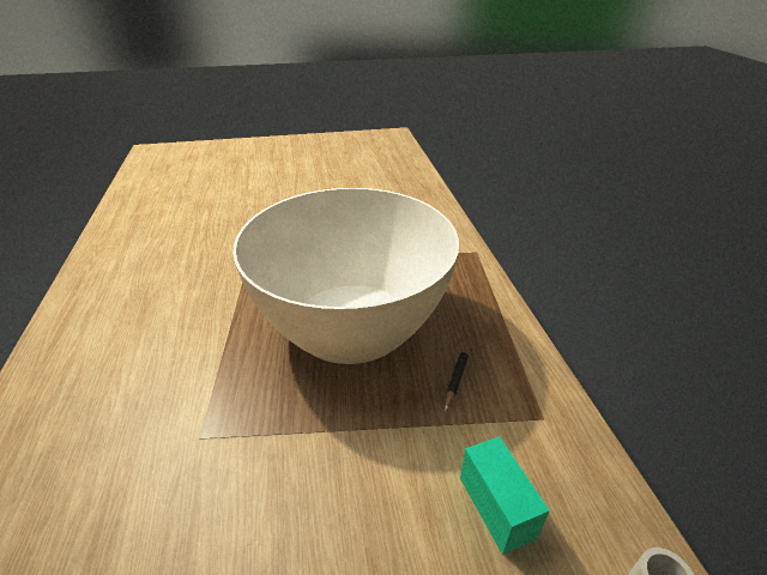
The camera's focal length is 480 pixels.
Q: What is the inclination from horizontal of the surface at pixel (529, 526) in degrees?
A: 90°.
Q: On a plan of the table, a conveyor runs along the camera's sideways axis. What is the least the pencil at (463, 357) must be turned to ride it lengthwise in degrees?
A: 69°.
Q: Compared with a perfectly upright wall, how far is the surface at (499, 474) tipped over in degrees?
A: 90°.
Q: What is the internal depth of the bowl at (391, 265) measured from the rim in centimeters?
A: 12.7 cm.
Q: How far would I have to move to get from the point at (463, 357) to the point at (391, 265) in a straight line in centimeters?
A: 17.5 cm.
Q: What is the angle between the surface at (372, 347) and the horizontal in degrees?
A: 64°.
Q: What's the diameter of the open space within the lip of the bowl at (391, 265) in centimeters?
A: 24.9 cm.
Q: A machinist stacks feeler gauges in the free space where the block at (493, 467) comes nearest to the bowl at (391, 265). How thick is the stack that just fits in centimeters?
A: 13.5 cm.
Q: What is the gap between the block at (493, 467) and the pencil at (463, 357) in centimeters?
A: 7.1 cm.
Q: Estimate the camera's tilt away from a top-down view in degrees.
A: 52°.
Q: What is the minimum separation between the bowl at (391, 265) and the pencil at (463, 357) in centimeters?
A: 5.8 cm.
